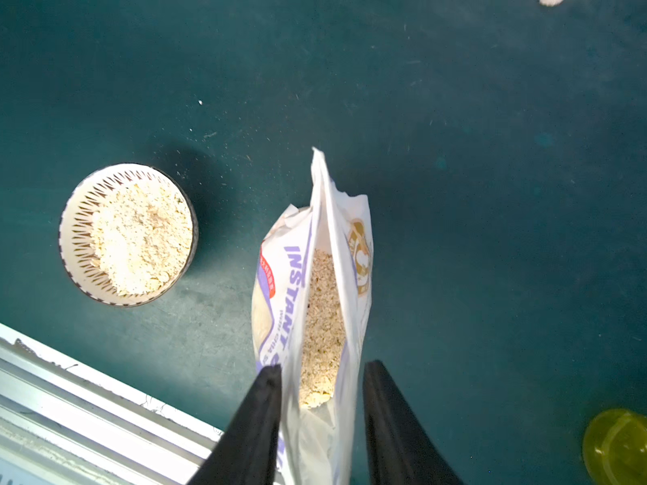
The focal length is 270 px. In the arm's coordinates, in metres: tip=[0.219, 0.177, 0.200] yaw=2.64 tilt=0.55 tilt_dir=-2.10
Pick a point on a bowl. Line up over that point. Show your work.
Bowl: at (107, 179)
Where the gripper would land: (311, 299)
Gap right in the image ≈ -0.182 m
Gap up in the image ≈ 0.103 m
Image right, in the arm's axes = (cos(yaw), sin(yaw)) = (cos(2.64), sin(2.64)) = (-0.877, 0.481)
Image up, in the arm's axes = (-sin(yaw), cos(yaw)) = (-0.481, -0.877)
Move = gap right * image right + gap up * image up = -0.182 * (-0.877, 0.481) + 0.103 * (-0.481, -0.877) = (0.110, -0.178) m
New position = tip + move = (0.219, 0.177) + (0.110, -0.178) = (0.329, -0.001) m
Length of the move = sqrt(0.110^2 + (-0.178)^2) = 0.209 m
Lined up before moving (within 0.02 m)? 0.209 >= 0.02, so no
